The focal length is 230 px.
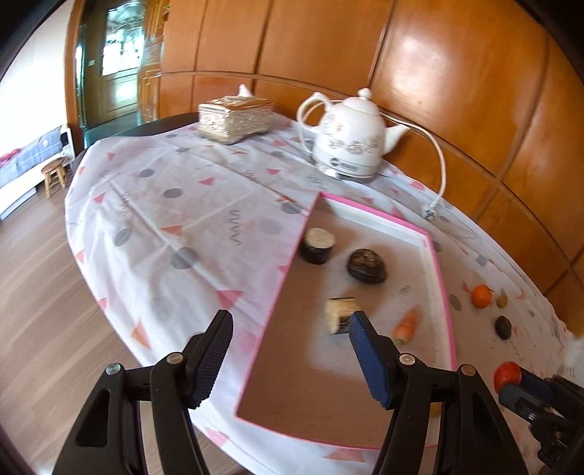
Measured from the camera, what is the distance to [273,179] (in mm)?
378

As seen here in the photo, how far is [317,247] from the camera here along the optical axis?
9.30 inches

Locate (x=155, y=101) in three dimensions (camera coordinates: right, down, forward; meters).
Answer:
(-0.797, -0.909, 0.920)

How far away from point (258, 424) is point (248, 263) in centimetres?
16.4

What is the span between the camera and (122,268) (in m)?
0.203

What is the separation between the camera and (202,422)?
0.137 m

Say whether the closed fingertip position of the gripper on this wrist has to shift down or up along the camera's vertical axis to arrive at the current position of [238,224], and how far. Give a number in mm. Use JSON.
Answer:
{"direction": "up", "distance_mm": 73}

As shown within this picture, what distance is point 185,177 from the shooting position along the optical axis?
1.126ft

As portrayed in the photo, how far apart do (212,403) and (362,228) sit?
0.959 feet

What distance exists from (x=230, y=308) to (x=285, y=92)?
64.6cm

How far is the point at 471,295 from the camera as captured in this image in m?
0.277

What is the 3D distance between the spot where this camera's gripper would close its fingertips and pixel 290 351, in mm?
67

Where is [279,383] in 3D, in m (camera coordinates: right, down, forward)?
(-0.009, 0.102, 0.157)

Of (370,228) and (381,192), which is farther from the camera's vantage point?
(381,192)

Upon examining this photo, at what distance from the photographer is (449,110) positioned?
333 mm

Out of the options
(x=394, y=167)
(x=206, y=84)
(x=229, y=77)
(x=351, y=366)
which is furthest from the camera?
(x=206, y=84)

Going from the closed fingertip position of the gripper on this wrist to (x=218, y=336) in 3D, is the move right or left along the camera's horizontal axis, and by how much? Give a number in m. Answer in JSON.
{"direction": "left", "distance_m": 0.031}

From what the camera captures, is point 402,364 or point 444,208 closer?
point 402,364

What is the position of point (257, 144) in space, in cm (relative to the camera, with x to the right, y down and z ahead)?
(-7.6, -26.3, 48.7)

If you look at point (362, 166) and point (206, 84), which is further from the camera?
point (206, 84)

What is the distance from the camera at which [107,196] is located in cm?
27.1

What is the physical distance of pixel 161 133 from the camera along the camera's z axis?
1.589 ft

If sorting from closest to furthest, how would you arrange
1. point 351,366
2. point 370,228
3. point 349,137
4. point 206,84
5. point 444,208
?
point 351,366
point 370,228
point 349,137
point 444,208
point 206,84

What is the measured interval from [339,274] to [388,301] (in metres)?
0.066

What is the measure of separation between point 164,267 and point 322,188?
290 millimetres

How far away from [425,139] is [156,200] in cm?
57.1

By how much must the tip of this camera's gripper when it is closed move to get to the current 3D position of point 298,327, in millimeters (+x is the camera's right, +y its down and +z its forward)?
(8, 31, 65)
